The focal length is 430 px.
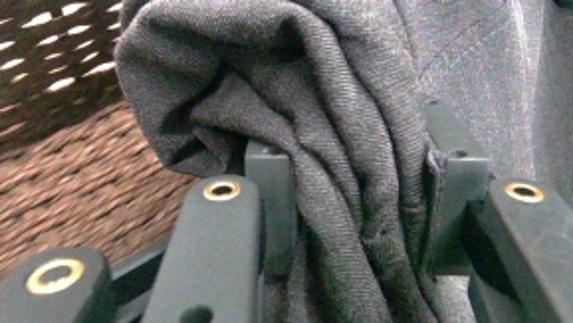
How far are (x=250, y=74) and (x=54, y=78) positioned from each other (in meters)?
0.149

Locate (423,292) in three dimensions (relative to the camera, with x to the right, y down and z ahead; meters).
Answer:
(0.029, 0.028, 0.091)

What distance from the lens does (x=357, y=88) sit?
0.078 meters

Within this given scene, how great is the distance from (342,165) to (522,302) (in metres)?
0.038

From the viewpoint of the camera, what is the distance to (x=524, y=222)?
0.064 metres

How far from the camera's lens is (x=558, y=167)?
0.189m

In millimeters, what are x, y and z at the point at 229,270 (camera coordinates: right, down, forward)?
(-7, 14, 59)

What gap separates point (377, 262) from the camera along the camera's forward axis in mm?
88

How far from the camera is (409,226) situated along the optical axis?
8.6 cm

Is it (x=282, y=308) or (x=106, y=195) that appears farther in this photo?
(x=106, y=195)

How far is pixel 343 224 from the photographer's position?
8.3 centimetres

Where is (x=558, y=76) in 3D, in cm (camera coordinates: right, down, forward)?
(12.1, -3.8, 18.0)

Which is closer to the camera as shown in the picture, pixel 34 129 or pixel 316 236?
pixel 316 236

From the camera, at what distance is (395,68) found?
78 millimetres

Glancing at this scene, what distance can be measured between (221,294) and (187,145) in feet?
0.169

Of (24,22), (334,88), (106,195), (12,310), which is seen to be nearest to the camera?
(12,310)

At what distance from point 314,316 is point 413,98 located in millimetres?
49

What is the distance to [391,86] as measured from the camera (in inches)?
3.07

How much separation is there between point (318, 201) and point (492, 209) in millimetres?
31

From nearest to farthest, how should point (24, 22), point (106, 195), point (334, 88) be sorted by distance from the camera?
point (334, 88) < point (24, 22) < point (106, 195)

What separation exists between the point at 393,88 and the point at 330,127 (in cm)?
1.4

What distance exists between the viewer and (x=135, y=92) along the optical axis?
9.1 centimetres
